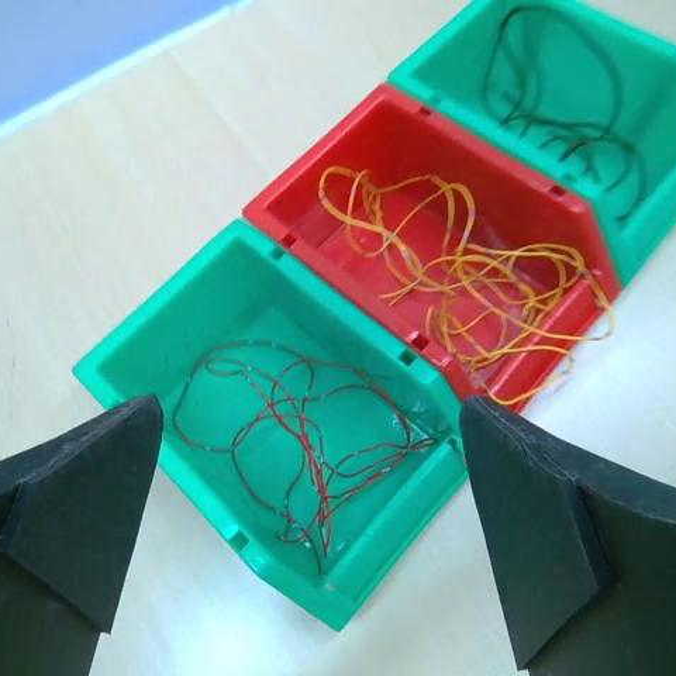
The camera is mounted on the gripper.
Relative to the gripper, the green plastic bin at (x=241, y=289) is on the left.
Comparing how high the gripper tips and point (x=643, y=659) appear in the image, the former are higher.
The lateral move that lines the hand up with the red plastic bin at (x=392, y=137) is 4 centimetres to the right.
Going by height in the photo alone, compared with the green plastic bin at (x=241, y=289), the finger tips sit lower.
